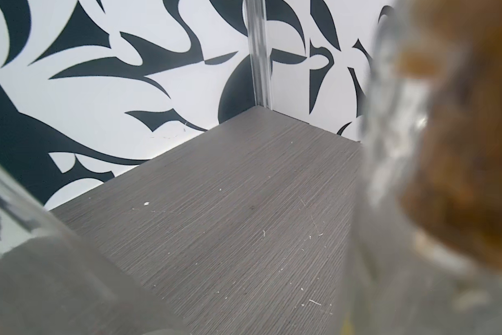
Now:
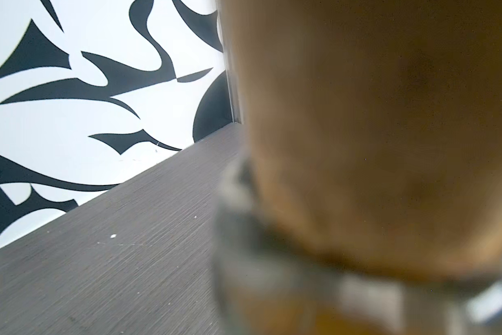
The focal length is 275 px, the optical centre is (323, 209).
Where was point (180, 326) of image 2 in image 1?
[206, 283]
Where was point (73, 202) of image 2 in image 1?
[110, 174]
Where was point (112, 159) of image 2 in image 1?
[145, 135]
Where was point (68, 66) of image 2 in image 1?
[108, 45]
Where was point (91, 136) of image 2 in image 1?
[127, 112]
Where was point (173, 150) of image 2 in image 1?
[199, 130]
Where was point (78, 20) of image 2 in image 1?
[118, 1]
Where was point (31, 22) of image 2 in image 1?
[78, 3]
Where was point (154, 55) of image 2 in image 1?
[184, 37]
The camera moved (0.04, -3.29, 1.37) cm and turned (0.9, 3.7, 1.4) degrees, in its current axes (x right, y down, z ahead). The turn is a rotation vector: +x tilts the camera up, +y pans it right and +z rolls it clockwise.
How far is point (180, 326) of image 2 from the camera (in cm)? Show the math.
Same point in image 1: (206, 283)
Lens distortion: small, but non-square pixels can throw off triangulation
Estimated depth ~ 33.6 cm
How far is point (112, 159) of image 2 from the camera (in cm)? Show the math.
Same point in image 1: (145, 135)
Lens distortion: small, but non-square pixels can throw off triangulation
Estimated depth ~ 52.0 cm
